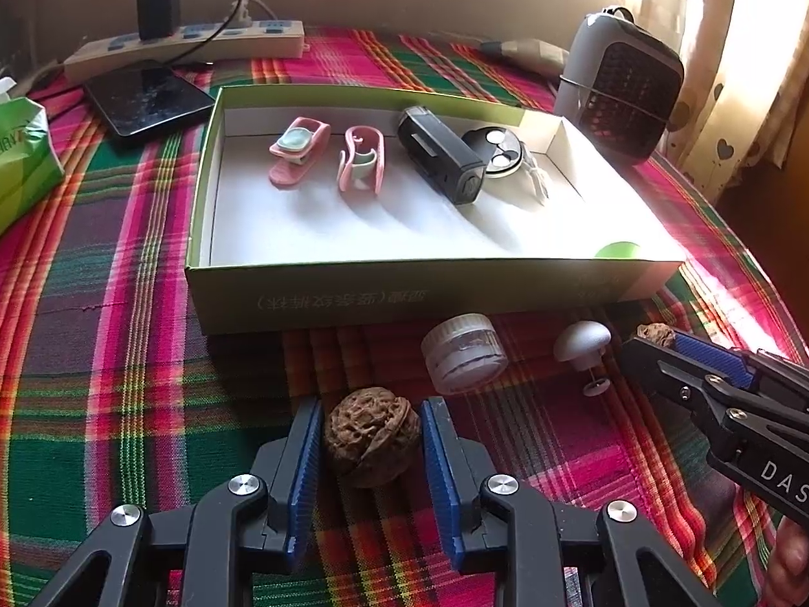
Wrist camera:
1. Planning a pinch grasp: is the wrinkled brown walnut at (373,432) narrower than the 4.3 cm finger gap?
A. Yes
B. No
A
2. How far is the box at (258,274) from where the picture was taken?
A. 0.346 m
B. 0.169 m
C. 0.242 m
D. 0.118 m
D
